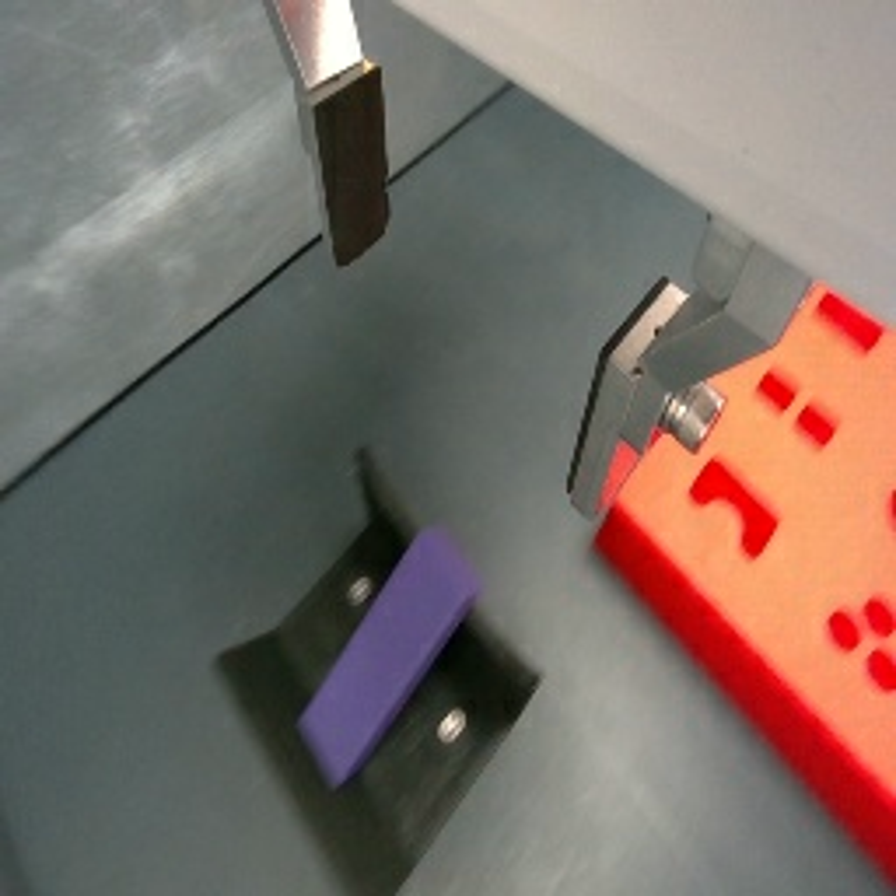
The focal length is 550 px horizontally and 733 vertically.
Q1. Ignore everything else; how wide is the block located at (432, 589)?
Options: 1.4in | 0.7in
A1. 1.4in

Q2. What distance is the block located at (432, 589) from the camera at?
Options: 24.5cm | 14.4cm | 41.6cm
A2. 24.5cm

